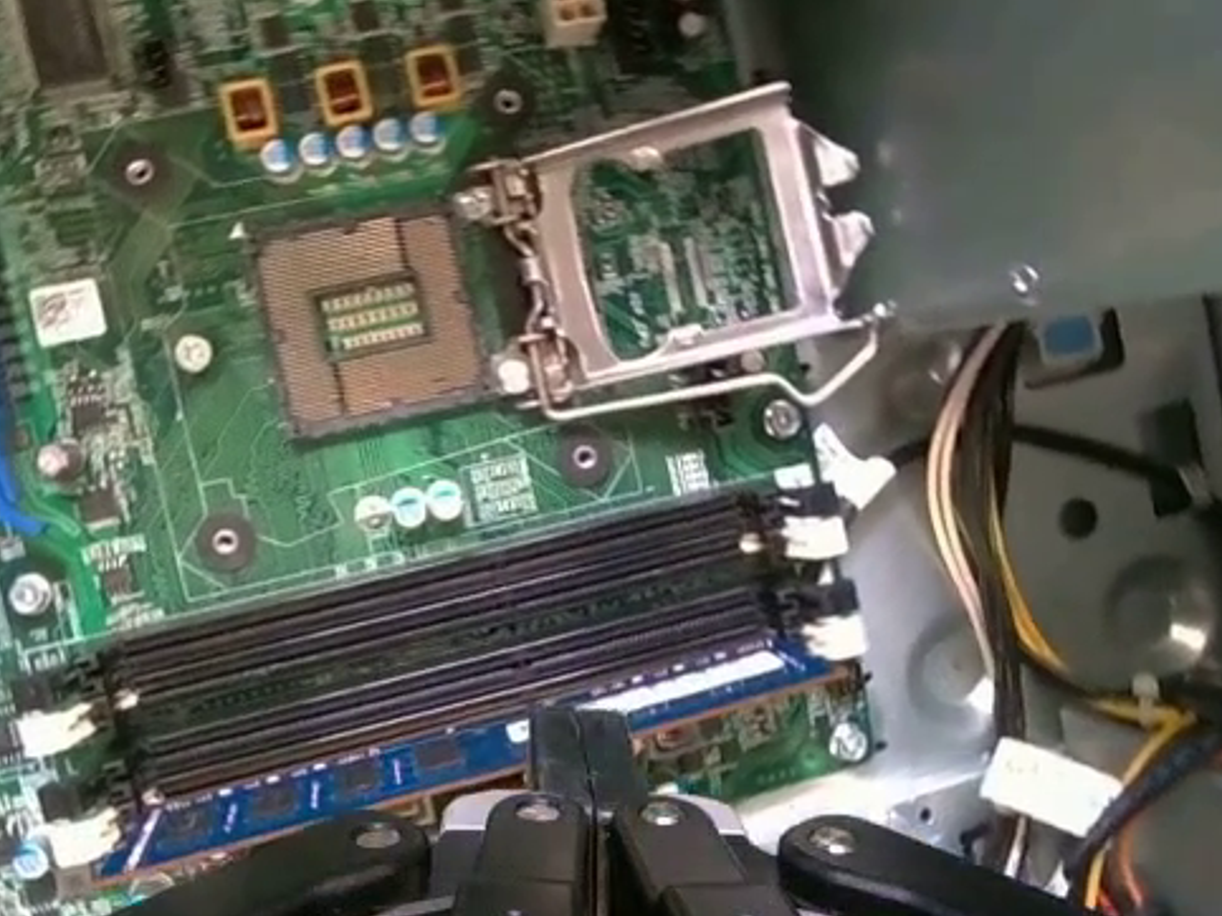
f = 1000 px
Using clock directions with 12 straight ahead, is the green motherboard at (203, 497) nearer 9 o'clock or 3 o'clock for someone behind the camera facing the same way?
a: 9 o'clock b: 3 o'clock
a: 9 o'clock
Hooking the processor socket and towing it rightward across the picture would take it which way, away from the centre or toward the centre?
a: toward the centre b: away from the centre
a: toward the centre
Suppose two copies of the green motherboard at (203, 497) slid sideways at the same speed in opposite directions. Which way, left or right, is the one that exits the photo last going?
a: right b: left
a: right
